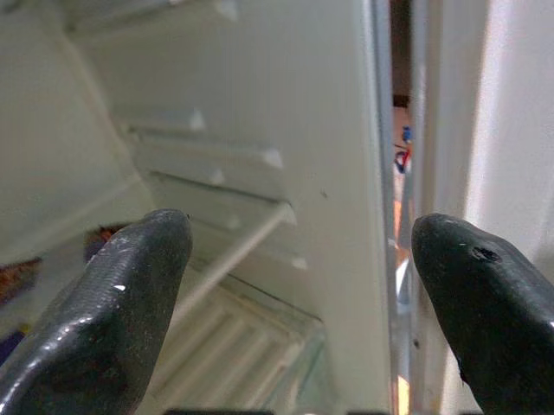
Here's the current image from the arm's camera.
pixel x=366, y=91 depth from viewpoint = 22 centimetres
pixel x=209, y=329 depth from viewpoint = 43 centimetres
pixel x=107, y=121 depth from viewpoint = 43 centimetres
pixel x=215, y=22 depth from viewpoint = 25 centimetres
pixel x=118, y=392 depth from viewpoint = 6 centimetres
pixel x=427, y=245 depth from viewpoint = 9 centimetres
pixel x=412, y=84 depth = 20 centimetres
